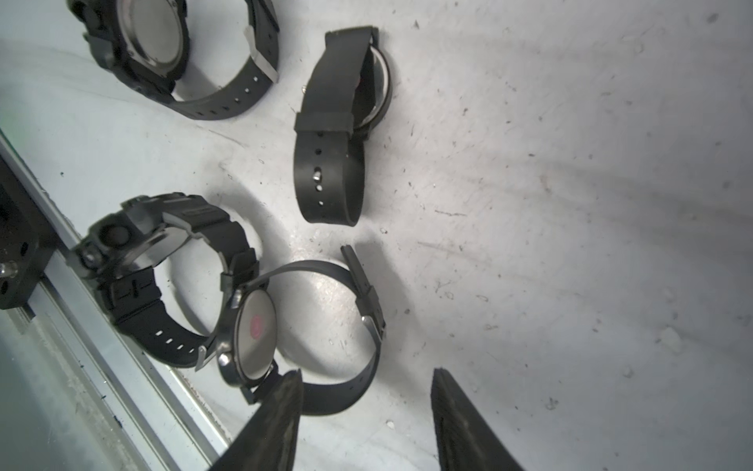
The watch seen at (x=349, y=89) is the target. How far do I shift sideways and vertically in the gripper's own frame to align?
left by 7 mm, then up by 89 mm
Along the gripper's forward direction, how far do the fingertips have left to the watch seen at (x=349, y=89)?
49 mm
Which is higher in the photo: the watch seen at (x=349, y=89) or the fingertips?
the watch seen at (x=349, y=89)
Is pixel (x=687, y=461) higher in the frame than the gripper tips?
no
